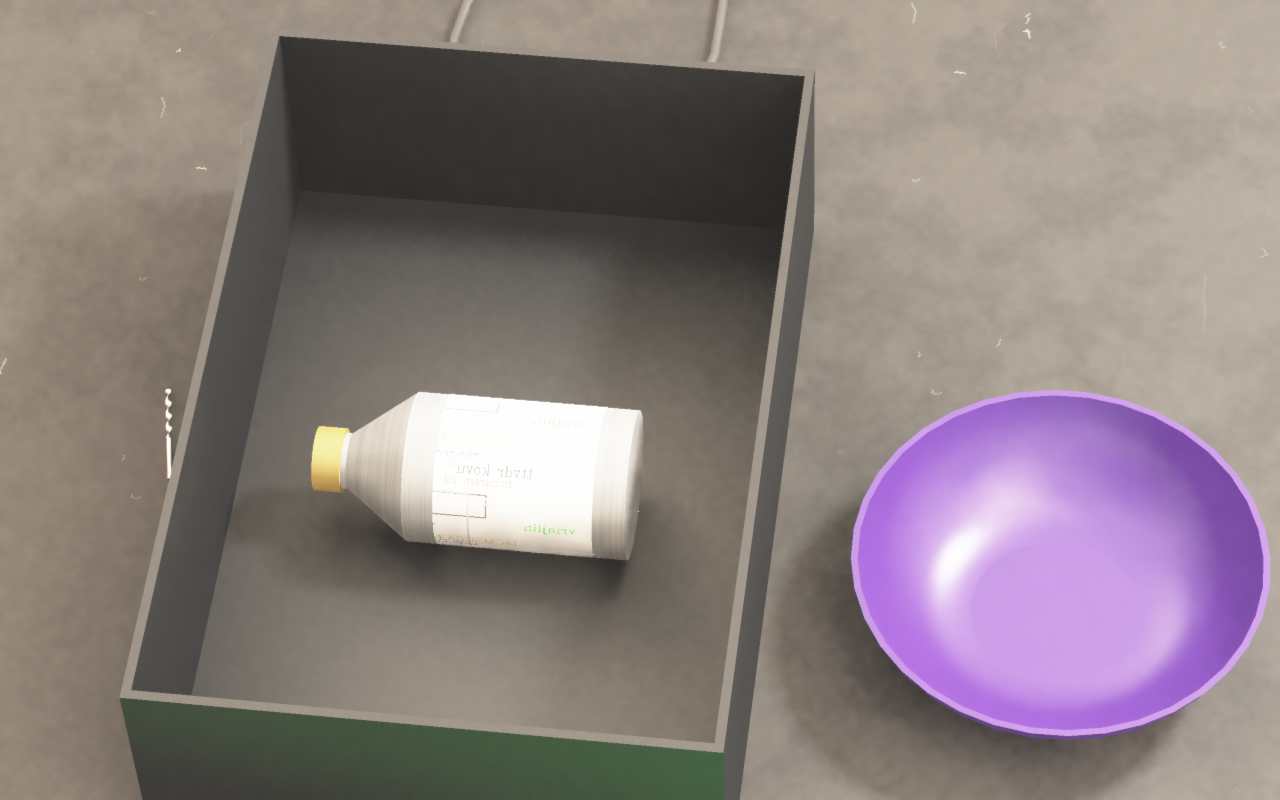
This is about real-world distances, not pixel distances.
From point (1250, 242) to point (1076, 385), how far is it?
0.124 metres

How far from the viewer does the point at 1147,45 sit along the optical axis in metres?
2.291

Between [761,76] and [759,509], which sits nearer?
[759,509]

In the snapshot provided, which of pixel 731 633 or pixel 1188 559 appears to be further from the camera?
pixel 1188 559

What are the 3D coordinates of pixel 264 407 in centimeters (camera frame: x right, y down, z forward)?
(-18.0, 0.4, 216.8)

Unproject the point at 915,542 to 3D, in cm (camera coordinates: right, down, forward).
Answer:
(12.8, 6.6, 209.3)

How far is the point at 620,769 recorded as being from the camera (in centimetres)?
193.0

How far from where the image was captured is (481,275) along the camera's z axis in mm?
2212

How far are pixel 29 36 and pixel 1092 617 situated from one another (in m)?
0.639

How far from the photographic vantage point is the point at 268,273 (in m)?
2.177

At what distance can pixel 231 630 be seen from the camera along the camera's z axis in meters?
2.093

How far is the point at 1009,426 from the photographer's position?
2.109 m

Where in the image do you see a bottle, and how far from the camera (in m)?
(494, 473), 2.063 m

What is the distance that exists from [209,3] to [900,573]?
0.507 meters

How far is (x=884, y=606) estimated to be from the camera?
6.761 ft

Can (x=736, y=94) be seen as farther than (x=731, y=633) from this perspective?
Yes

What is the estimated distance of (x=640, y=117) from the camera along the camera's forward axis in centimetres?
216.8

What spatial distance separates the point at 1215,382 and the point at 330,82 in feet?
1.472
